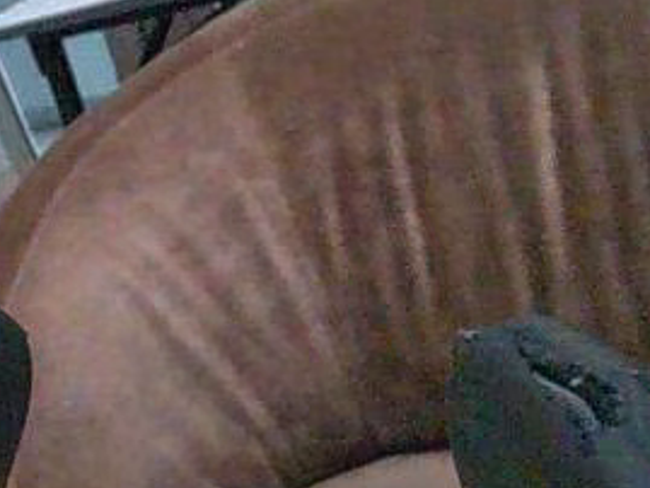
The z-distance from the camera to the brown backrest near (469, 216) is 72.7 cm.
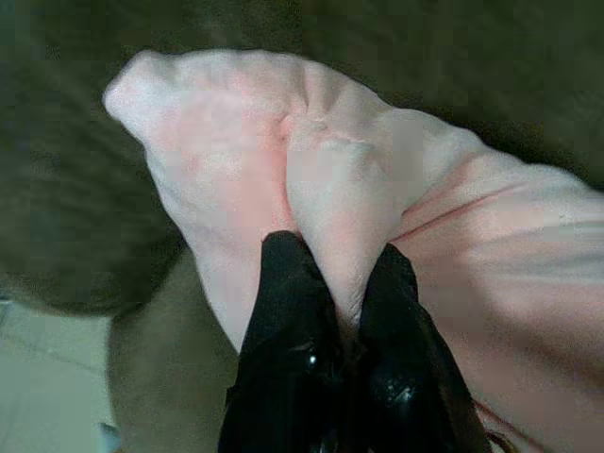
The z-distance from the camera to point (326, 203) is 7.2 cm.
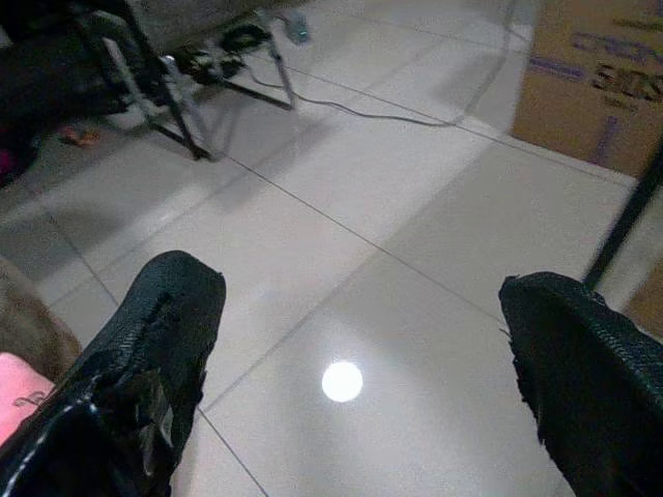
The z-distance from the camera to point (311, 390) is 84.8 cm.
